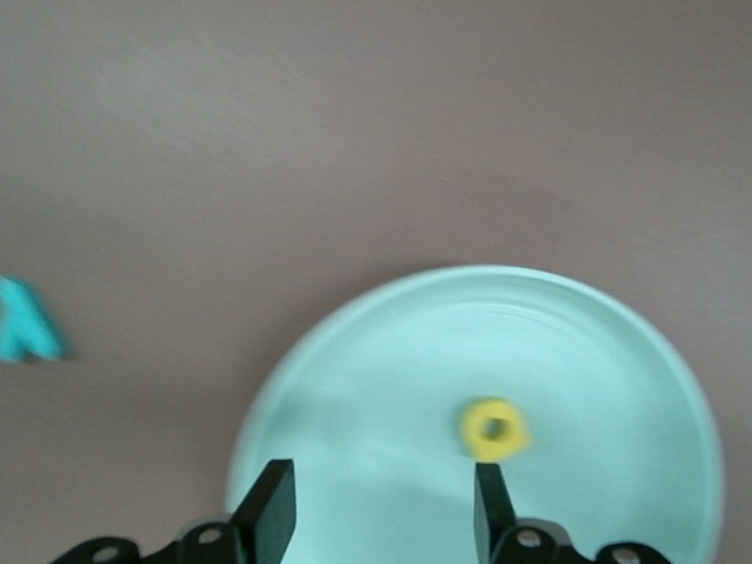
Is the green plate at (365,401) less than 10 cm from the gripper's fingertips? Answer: yes
